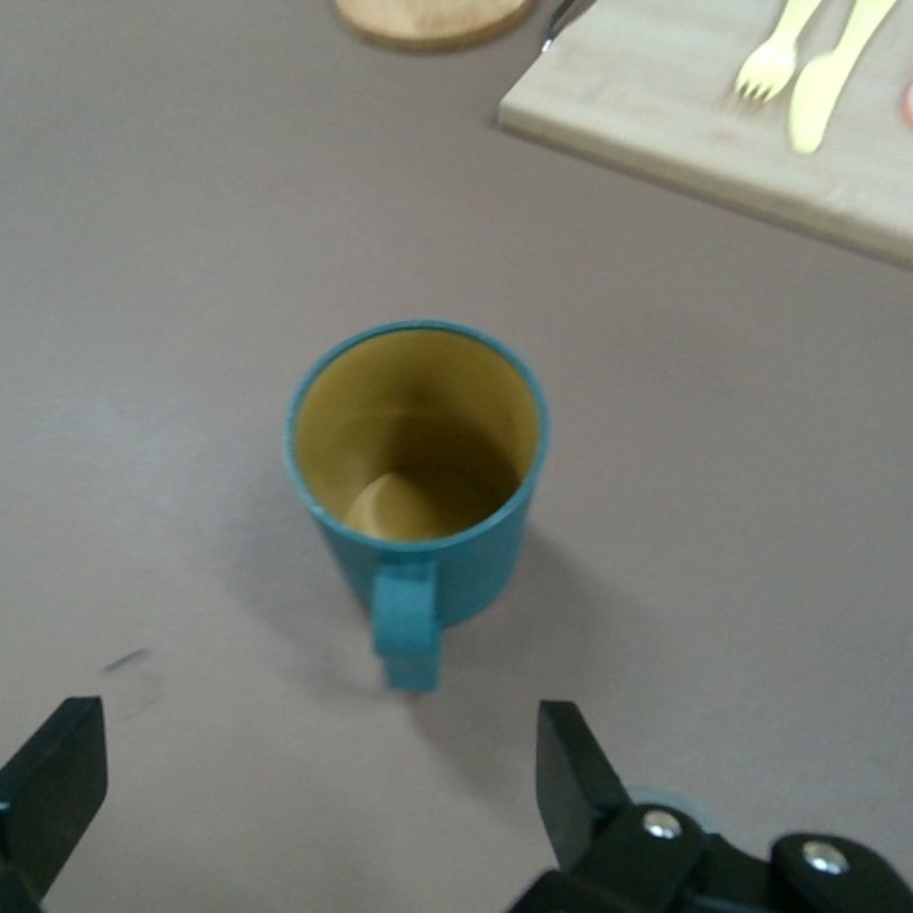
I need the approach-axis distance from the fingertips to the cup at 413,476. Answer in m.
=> 0.167 m or so.
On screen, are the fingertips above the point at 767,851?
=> Yes.
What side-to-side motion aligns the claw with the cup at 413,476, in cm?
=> 3.0 cm to the right, more or less.
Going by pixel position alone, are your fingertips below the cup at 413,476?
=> Yes.
